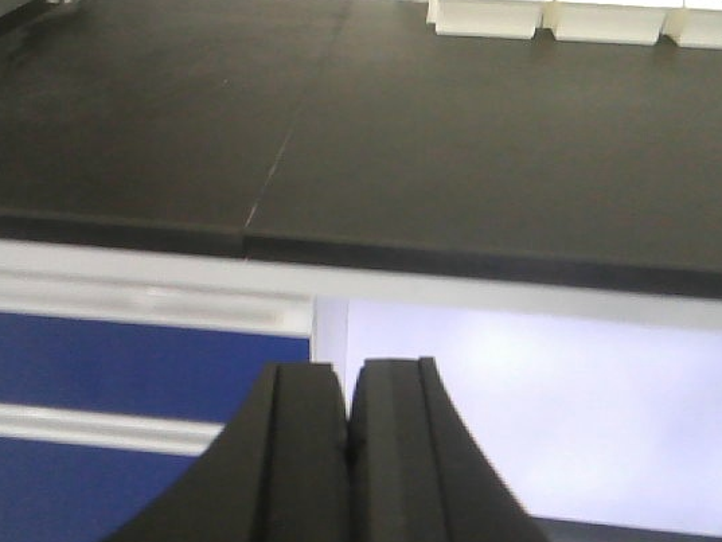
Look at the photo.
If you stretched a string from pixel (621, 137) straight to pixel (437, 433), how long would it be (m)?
0.585 m.
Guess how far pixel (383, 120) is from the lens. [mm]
624 mm.
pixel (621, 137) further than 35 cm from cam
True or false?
True.
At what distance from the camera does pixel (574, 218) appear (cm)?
48.6 cm.
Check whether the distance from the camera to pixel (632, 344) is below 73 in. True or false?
True.
